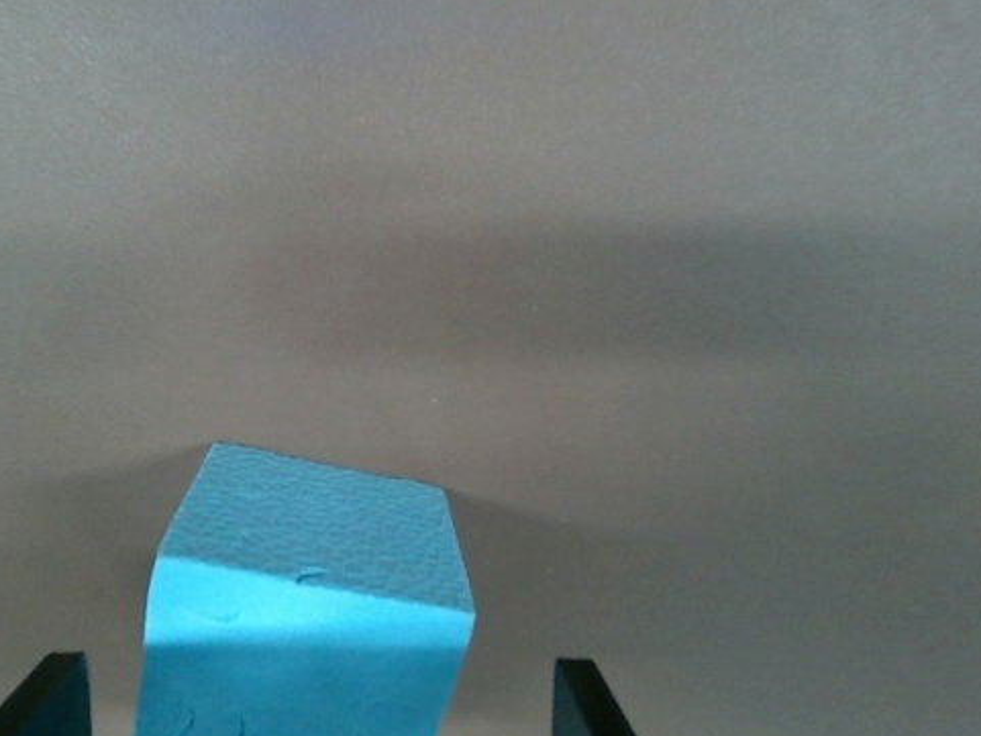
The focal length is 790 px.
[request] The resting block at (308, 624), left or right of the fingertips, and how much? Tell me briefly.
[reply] Maybe 2 millimeters to the left.
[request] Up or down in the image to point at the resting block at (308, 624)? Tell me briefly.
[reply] Up, toward the resting block at (308, 624).
